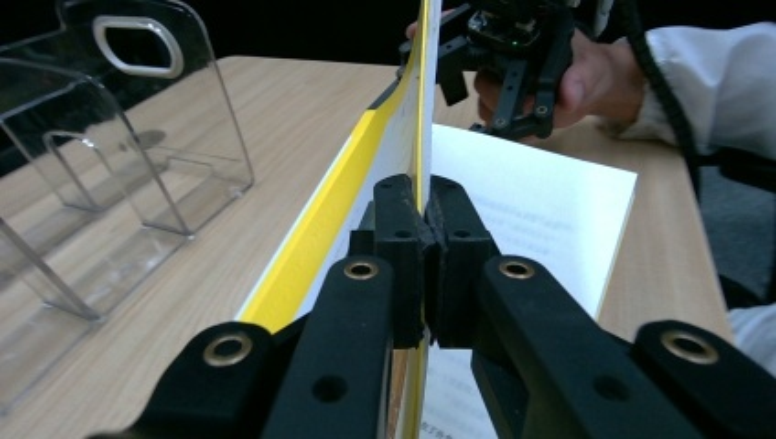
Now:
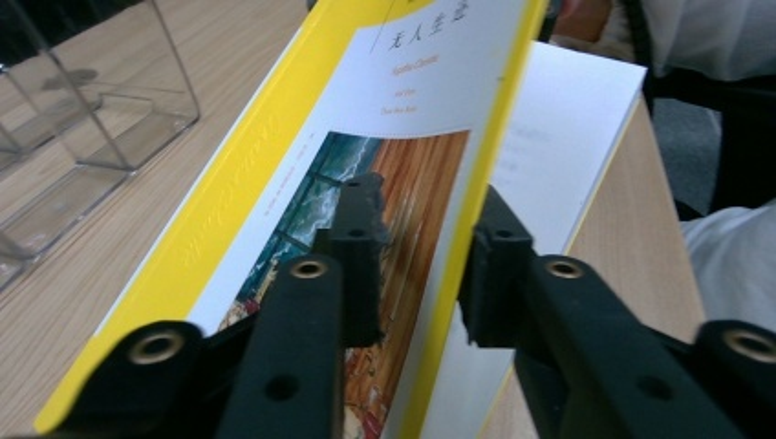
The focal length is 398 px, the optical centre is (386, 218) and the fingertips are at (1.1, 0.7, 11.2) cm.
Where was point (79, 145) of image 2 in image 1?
[145, 206]
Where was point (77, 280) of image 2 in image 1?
[135, 344]
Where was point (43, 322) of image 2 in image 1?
[102, 385]
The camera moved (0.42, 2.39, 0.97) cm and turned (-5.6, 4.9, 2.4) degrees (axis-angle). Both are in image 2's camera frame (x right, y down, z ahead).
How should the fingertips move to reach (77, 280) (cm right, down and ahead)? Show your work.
In image 1: (135, 344)
Lens distortion: small
Without the rotation = (135, 344) rotated by (5.6, -4.9, -2.4) degrees = (98, 320)
Parallax in y = 320 - 280 = 40 px
Pixels from centre = 320 - 218 = 102 px
Depth = (focal length * move down - pixels from centre * move ahead) / parallax = (398 * 2.39 - 102 * 0.97) / 40 = (951.22 - 98.94) / 40 = 852.28 / 40 = 21.3 cm
Right of the camera: about -16.7 cm
Down from the camera: about 3.4 cm
Offset = (right, down, depth) - fingertips = (-16.7, 3.4, 21.3) - (1.1, 0.7, 11.2) = (-17.8, 2.7, 10.1) cm
Would closing now pinch that exact spot? no
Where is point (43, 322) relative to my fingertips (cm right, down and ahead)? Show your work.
In image 1: (102, 385)
Lens distortion: small
Without the rotation = (102, 385) rotated by (5.6, -4.9, -2.4) degrees = (66, 363)
Parallax in y = 363 - 322 = 41 px
Pixels from centre = 363 - 218 = 145 px
Depth = (focal length * move down - pixels from centre * move ahead) / parallax = (398 * 2.39 - 145 * 0.97) / 41 = (951.22 - 140.65) / 41 = 810.57 / 41 = 19.8 cm
Right of the camera: about -17.3 cm
Down from the camera: about 5.3 cm
Offset = (right, down, depth) - fingertips = (-17.3, 5.3, 19.8) - (1.1, 0.7, 11.2) = (-18.4, 4.6, 8.6) cm
Would closing now pinch that exact spot? no
